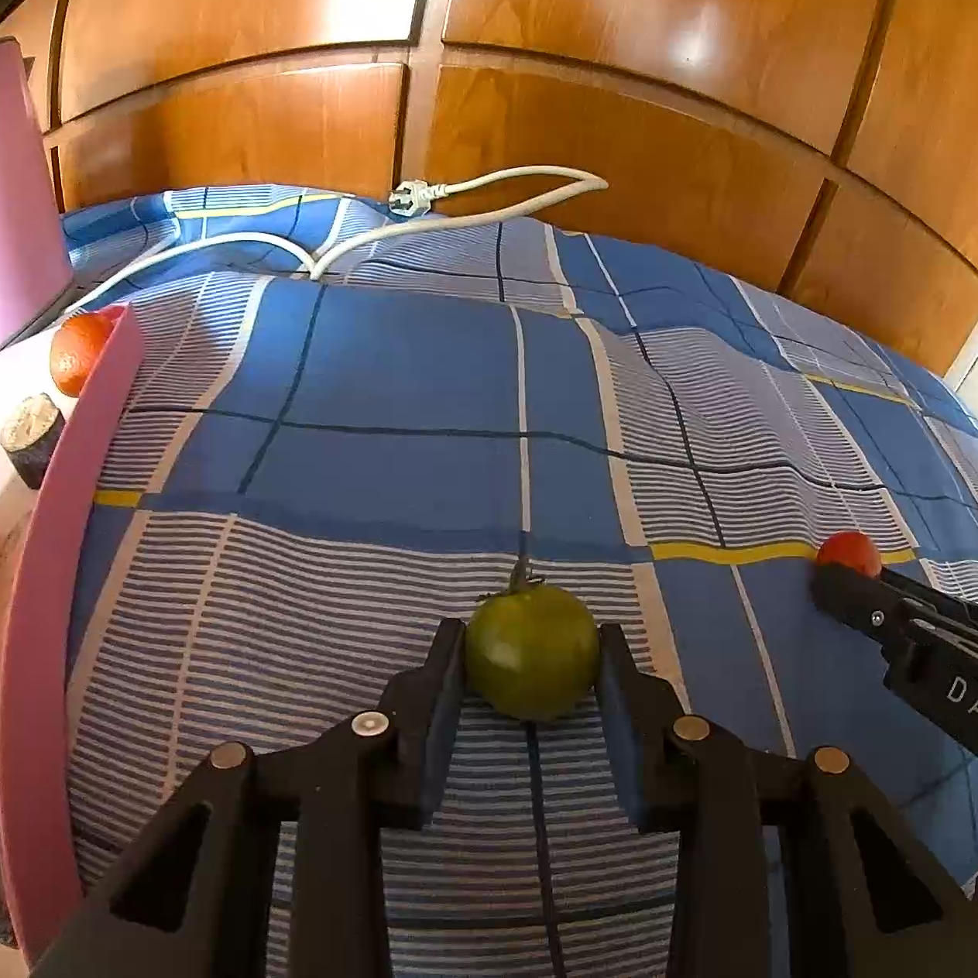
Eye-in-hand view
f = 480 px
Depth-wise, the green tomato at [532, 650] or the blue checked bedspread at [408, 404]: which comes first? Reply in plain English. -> Of the green tomato at [532, 650] and the blue checked bedspread at [408, 404], nearest the camera position is the green tomato.
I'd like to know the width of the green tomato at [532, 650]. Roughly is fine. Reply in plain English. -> Side to side, the width of the green tomato at [532, 650] is about 3 centimeters.
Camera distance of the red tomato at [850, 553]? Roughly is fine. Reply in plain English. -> From where the picture was taken, the red tomato at [850, 553] is about 15 centimeters away.
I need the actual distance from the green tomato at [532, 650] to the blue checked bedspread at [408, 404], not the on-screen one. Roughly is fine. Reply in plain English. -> Between the green tomato at [532, 650] and the blue checked bedspread at [408, 404], the distance is 12 centimeters.
